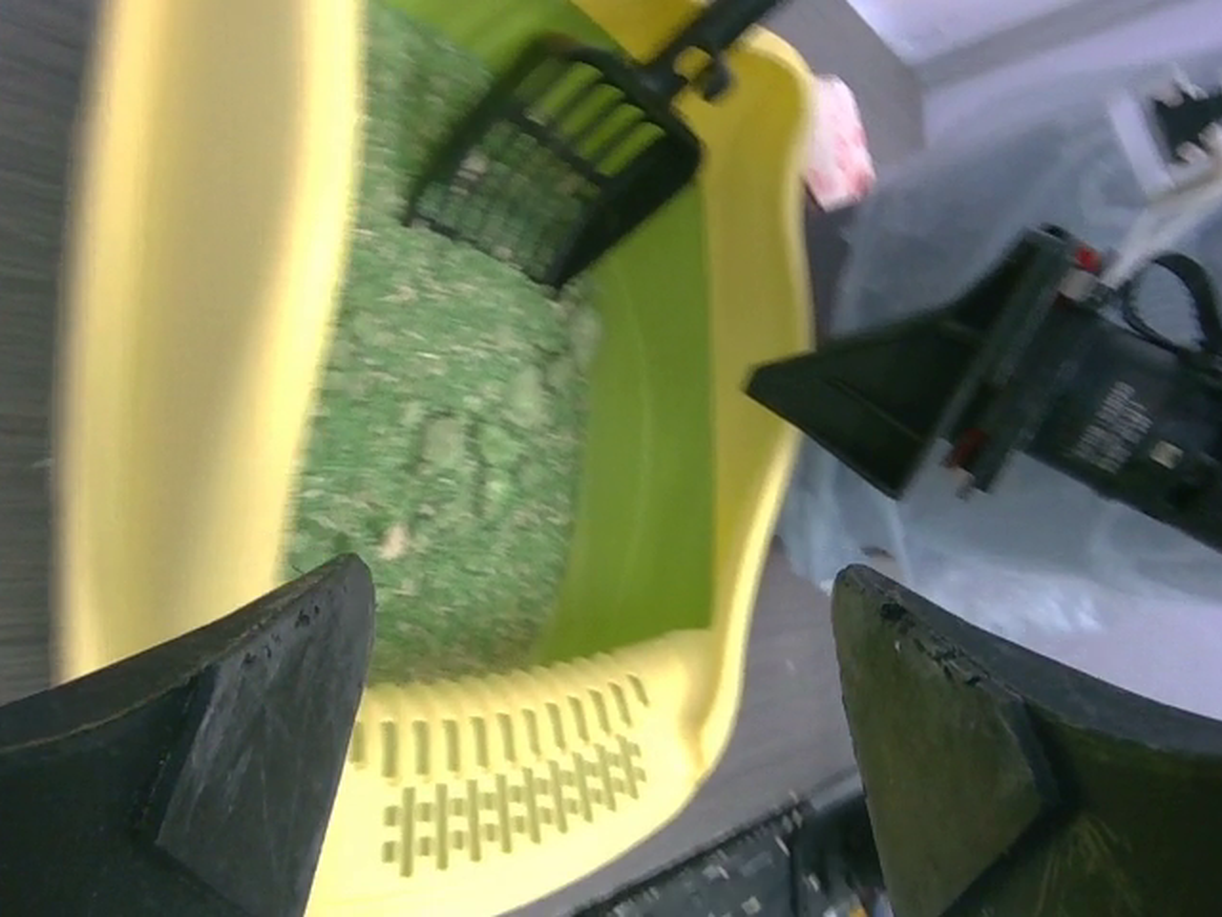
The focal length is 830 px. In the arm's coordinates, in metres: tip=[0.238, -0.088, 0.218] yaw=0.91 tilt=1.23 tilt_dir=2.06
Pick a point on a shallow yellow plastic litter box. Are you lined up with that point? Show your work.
Shallow yellow plastic litter box: pixel (526, 768)
Where the gripper would land, going straight down: (161, 581)
Gap right in the image ≈ 0.095 m
Gap up in the image ≈ -0.065 m
Image right, in the arm's axes = (cos(yaw), sin(yaw)) = (cos(0.91), sin(0.91)) = (0.614, 0.790)
Image up, in the arm's axes = (-sin(yaw), cos(yaw)) = (-0.790, 0.614)
Move = gap right · image right + gap up · image up = 0.095 · (0.614, 0.790) + (-0.065) · (-0.790, 0.614) = (0.110, 0.035) m
New position = tip + move = (0.238, -0.088) + (0.110, 0.035) = (0.348, -0.053) m
Length of the move = √(0.110² + 0.035²) = 0.115 m
Lined up (within 0.02 m)? 0.115 ≥ 0.02, so no
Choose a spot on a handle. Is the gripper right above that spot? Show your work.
Handle: pixel (661, 67)
Where the gripper would land, going straight down: (161, 581)
Gap right in the image ≈ 0.130 m
Gap up in the image ≈ 0.207 m
Image right, in the arm's axes = (cos(yaw), sin(yaw)) = (cos(0.91), sin(0.91)) = (0.614, 0.790)
Image up, in the arm's axes = (-sin(yaw), cos(yaw)) = (-0.790, 0.614)
Move = gap right · image right + gap up · image up = 0.130 · (0.614, 0.790) + 0.207 · (-0.790, 0.614) = (-0.084, 0.230) m
New position = tip + move = (0.238, -0.088) + (-0.084, 0.230) = (0.154, 0.142) m
Length of the move = √((-0.084)² + 0.230²) = 0.245 m
Lined up (within 0.02 m)? 0.245 ≥ 0.02, so no
